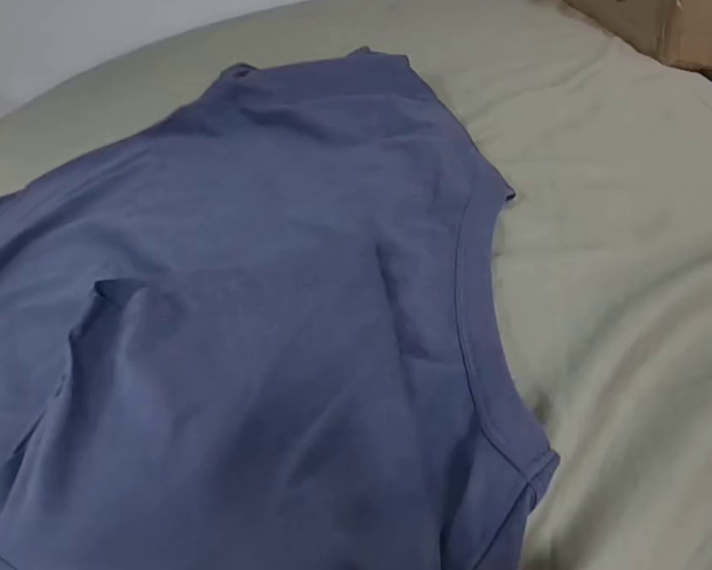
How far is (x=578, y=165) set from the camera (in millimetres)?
295

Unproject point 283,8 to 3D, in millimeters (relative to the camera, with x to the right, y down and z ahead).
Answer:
(-167, -567, 900)

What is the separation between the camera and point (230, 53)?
671 millimetres

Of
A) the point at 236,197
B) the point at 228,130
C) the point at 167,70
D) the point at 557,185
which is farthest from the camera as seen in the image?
the point at 167,70

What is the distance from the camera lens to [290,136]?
364 millimetres

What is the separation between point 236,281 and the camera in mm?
248

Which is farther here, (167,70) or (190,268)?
(167,70)

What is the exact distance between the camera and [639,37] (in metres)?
0.516

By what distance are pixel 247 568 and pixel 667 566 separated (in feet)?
0.472

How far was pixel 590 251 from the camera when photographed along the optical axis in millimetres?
232

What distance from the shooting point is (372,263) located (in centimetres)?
24.1

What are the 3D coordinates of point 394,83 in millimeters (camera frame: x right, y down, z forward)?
(25, -166, 379)

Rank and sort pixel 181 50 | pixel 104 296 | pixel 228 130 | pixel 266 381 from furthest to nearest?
pixel 181 50 > pixel 228 130 > pixel 104 296 > pixel 266 381

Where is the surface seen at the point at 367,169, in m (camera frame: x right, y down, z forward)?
(0.006, -0.074, 0.308)

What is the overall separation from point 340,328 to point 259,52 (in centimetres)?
55.7

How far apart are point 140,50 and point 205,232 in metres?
0.914

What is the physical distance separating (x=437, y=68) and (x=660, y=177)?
0.857 ft

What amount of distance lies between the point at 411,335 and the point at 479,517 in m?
0.085

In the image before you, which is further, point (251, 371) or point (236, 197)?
point (236, 197)

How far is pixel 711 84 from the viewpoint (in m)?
0.419

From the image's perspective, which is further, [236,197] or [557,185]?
[236,197]

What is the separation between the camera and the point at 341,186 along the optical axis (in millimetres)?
300
